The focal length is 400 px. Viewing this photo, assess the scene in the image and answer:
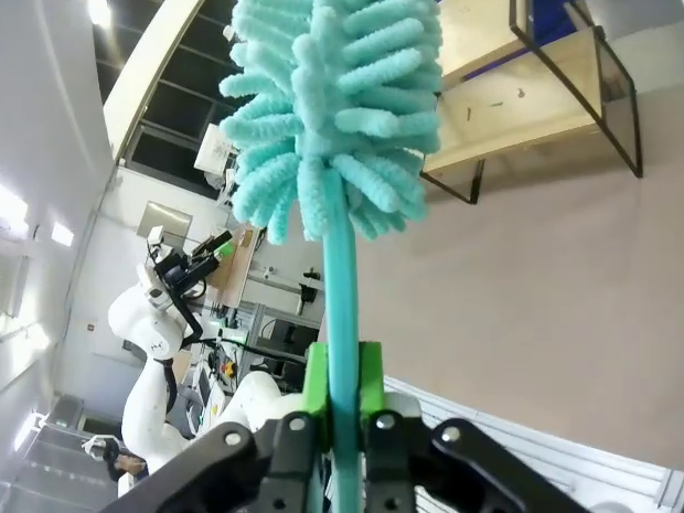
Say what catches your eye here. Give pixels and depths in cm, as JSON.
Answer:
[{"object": "shelves", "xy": [506, 88], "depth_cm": 62.3}, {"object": "fluffy blue-green duster", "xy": [334, 99], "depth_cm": 11.3}, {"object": "table", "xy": [527, 108], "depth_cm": 56.9}]

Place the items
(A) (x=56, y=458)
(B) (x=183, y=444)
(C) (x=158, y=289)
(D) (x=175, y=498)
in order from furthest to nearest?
(A) (x=56, y=458)
(B) (x=183, y=444)
(C) (x=158, y=289)
(D) (x=175, y=498)

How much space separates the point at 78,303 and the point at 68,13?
4.767 metres

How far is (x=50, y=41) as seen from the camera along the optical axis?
1757mm

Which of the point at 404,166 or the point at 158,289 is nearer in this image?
the point at 404,166

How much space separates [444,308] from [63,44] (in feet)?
9.340

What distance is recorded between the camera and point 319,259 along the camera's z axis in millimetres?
3564

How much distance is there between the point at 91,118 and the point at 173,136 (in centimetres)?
237.9

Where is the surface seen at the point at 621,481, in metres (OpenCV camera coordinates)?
(0.415, 0.331, 0.417)

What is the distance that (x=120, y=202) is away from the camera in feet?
18.125

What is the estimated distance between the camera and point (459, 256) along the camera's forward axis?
855 millimetres

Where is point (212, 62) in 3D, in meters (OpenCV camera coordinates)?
(-2.111, -3.179, 5.774)

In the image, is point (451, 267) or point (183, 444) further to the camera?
point (183, 444)

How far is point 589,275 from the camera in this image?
1.846ft

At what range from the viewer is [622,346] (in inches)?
18.71

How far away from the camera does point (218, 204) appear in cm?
622.8

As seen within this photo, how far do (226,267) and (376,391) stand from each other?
2668 millimetres

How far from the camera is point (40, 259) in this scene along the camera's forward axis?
3.282 meters
